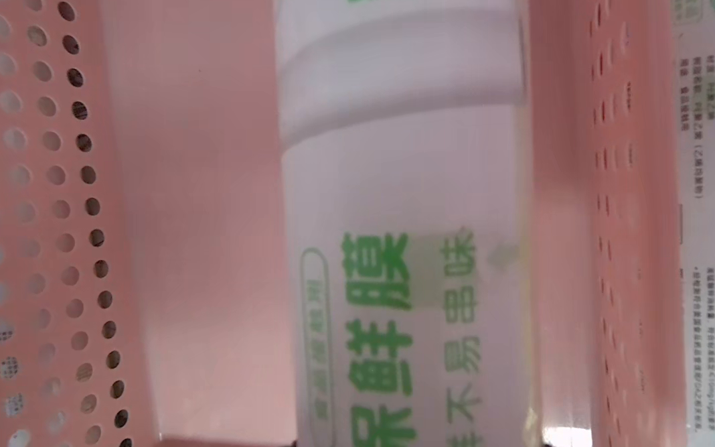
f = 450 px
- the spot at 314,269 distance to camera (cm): 8
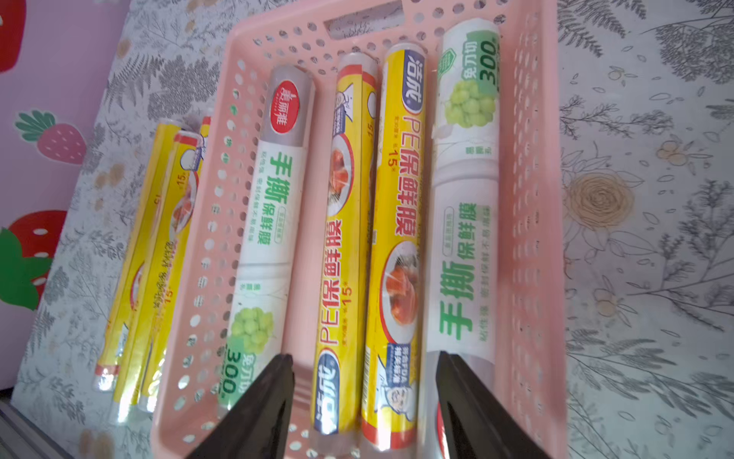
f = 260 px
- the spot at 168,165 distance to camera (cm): 32
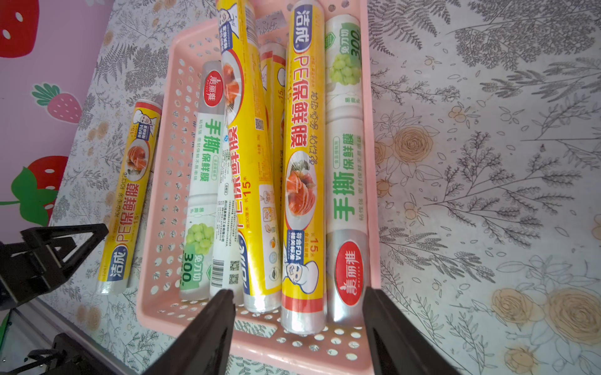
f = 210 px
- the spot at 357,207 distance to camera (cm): 20
